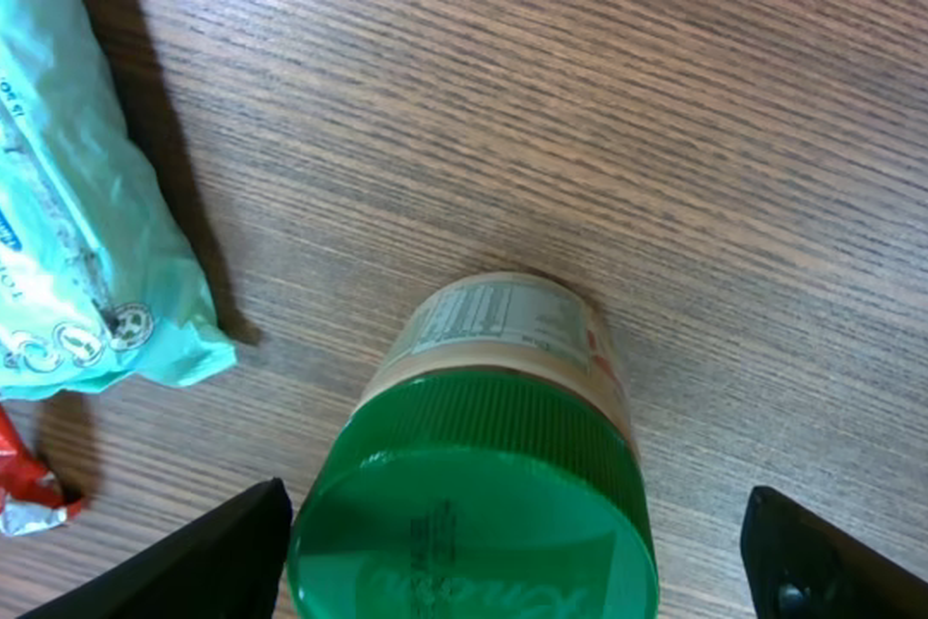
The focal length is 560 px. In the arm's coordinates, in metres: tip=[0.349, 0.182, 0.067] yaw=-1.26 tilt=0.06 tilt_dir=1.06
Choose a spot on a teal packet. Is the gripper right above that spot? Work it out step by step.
Teal packet: pixel (95, 312)
Spot straight below the gripper: (514, 512)
Offset right in the picture ≈ -0.113 m
Offset up in the picture ≈ 0.012 m
Picture right, in the arm's axes = (cos(yaw), sin(yaw)) = (cos(-1.26), sin(-1.26)) = (0.306, -0.952)
Picture up, in the arm's axes = (-sin(yaw), cos(yaw)) = (0.952, 0.306)
Move = offset right × picture right + offset up × picture up = -0.113 × (0.306, -0.952) + 0.012 × (0.952, 0.306) = (-0.023, 0.111) m
Goal = tip + move = (0.349, 0.182) + (-0.023, 0.111) = (0.326, 0.293) m
Distance to move = √((-0.023)² + 0.111²) = 0.113 m
Lined up (within 0.02 m)? 0.113 ≥ 0.02, so no
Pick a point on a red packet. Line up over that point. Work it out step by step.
Red packet: pixel (18, 504)
Spot straight below the gripper: (514, 512)
Offset right in the picture ≈ -0.172 m
Offset up in the picture ≈ -0.065 m
Picture right, in the arm's axes = (cos(yaw), sin(yaw)) = (cos(-1.26), sin(-1.26)) = (0.306, -0.952)
Picture up, in the arm's axes = (-sin(yaw), cos(yaw)) = (0.952, 0.306)
Move = offset right × picture right + offset up × picture up = -0.172 × (0.306, -0.952) + (-0.065) × (0.952, 0.306) = (-0.115, 0.144) m
Goal = tip + move = (0.349, 0.182) + (-0.115, 0.144) = (0.234, 0.326) m
Distance to move = √((-0.115)² + 0.144²) = 0.184 m
Lined up to begin with (within 0.02 m)? 0.184 ≥ 0.02, so no
